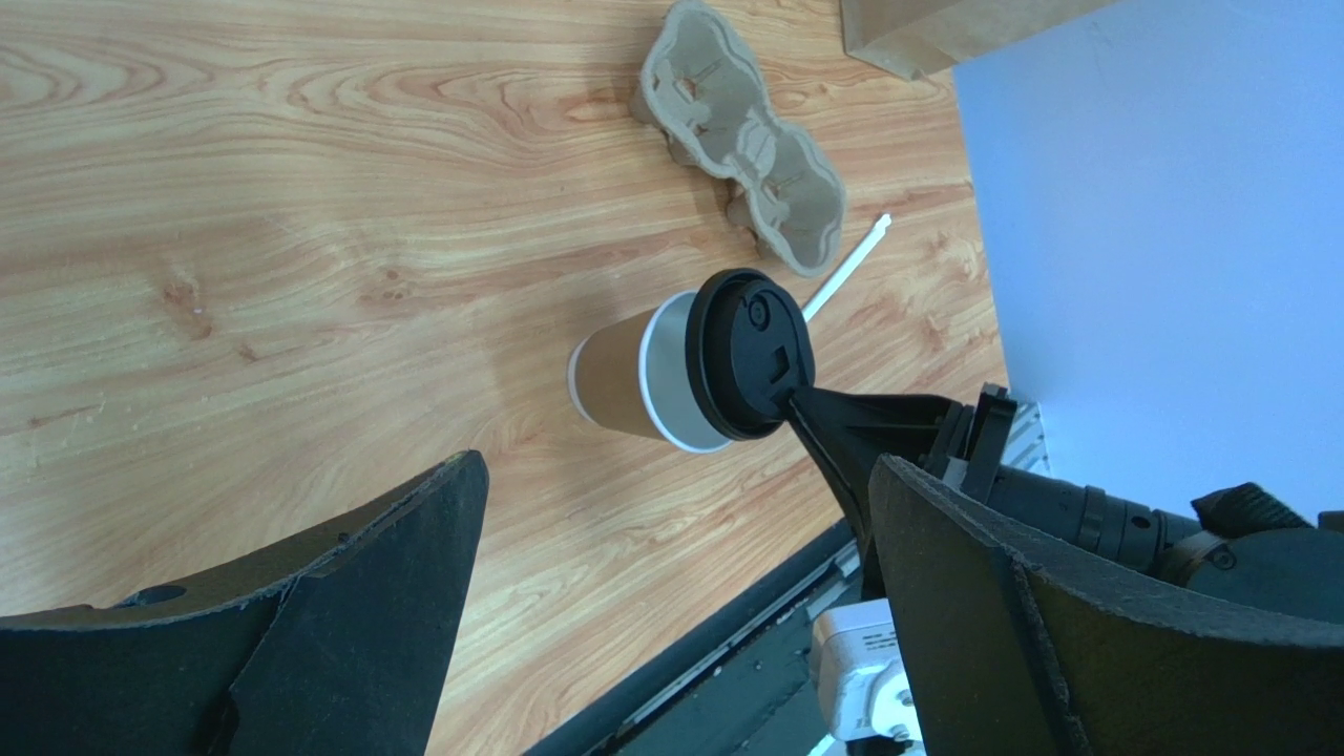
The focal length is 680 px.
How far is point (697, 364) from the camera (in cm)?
33.2
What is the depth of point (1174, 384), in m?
0.78
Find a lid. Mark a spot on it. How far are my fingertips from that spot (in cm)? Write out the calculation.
Where the fingertips would meet: pixel (678, 471), depth ≈ 14.9 cm
Lid: pixel (749, 348), depth ≈ 33.7 cm
Forward = object depth - fingertip depth = 33.7 - 14.9 = 18.8 cm
Right of the fingertips ≈ 3.4 cm
Down from the fingertips ≈ -3.7 cm
Total distance = √(forward² + right² + down²) = √(18.8² + 3.4² + (-3.7)²) = 19.5 cm
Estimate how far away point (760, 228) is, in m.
0.48
